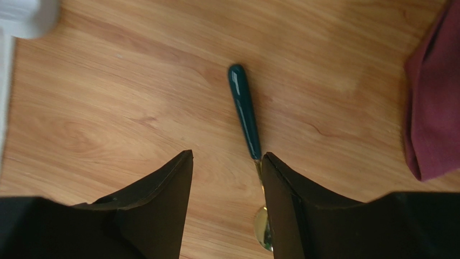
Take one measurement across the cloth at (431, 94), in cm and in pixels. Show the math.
Real span ≈ 12.7 cm
Edge pixels: (431, 29), (431, 178)
Apparent span = 178 - 29 = 149 px
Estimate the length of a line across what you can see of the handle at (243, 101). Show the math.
Real span ≈ 8.8 cm
Edge pixels: (234, 64), (258, 160)
Apparent span = √((258 - 234)² + (160 - 64)²) = 99 px
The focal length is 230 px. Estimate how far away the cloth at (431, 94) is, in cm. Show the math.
Depth = focal length · real span / apparent span = 230 · 12.7 / 149 = 19.6 cm
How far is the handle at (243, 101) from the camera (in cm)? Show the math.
Depth = focal length · real span / apparent span = 230 · 8.8 / 99 = 20.4 cm
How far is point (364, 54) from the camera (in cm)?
19.3
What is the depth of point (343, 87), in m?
0.201
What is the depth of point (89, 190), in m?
0.243
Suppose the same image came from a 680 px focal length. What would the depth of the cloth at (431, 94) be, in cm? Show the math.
Depth = focal length · real span / apparent span = 680 · 12.7 / 149 = 58.0 cm
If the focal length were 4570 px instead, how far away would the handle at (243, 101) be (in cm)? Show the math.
Depth = focal length · real span / apparent span = 4570 · 8.8 / 99 = 406.2 cm
